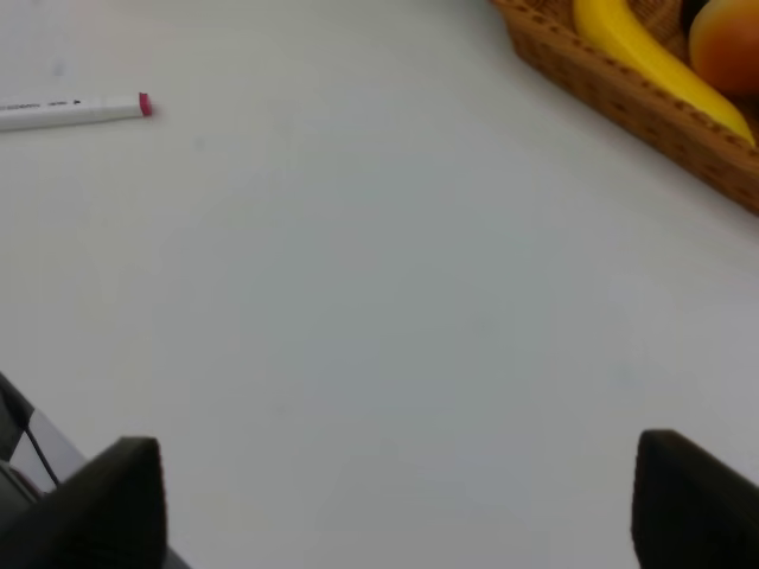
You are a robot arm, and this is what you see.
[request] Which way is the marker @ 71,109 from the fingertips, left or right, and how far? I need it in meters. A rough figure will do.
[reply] That's 0.20m to the left.
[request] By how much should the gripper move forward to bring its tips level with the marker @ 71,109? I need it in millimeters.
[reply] About 384mm along the axis.
